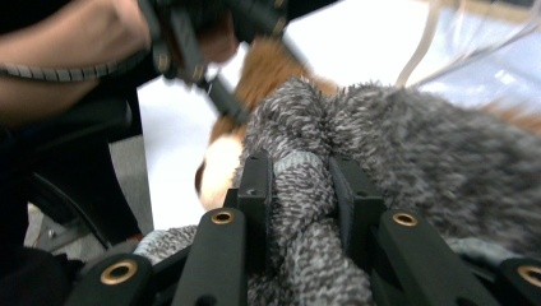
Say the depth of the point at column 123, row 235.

Approx. 52.0 cm

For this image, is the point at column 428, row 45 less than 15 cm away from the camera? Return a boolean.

False

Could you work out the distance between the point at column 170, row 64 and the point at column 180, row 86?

Approx. 31.9 cm

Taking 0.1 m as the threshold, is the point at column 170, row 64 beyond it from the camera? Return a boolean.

True

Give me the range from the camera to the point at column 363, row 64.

Approx. 38.5 cm

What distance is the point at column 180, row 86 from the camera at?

Approx. 47.4 cm

